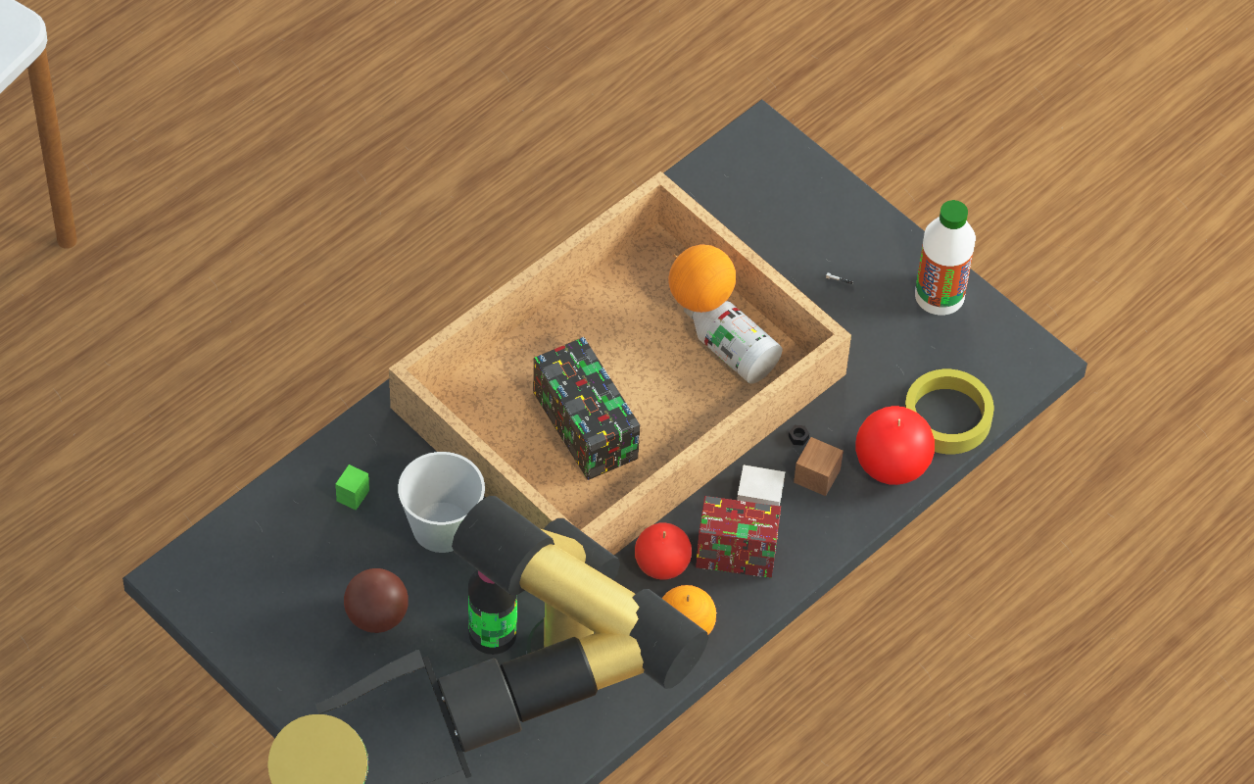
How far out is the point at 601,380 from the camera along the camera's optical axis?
150.12 inches

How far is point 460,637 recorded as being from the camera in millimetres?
3711

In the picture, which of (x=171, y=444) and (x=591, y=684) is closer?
(x=591, y=684)

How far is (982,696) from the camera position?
4680 millimetres

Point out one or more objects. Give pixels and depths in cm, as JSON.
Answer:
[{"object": "block", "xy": [818, 466], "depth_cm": 379.8}, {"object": "bottle", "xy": [737, 341], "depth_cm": 386.9}]

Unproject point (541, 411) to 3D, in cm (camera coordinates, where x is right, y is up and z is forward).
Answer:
(-9.3, -2.1, 387.0)

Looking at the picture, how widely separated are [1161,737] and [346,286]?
130.0cm

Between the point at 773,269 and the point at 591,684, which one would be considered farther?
the point at 773,269

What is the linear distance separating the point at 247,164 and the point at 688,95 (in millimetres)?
653

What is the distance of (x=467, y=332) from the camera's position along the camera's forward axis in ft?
12.654

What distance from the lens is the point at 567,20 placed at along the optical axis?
17.423 feet

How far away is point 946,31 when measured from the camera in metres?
5.320

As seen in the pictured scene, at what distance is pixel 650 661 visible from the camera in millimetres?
3331

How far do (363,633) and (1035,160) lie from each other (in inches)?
71.30

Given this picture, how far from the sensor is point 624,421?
12.415ft

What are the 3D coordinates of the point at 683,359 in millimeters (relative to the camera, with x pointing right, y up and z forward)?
(62, 36, 3915)

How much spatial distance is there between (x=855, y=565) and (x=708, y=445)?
20.7 cm

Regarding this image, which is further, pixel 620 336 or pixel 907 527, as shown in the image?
pixel 907 527
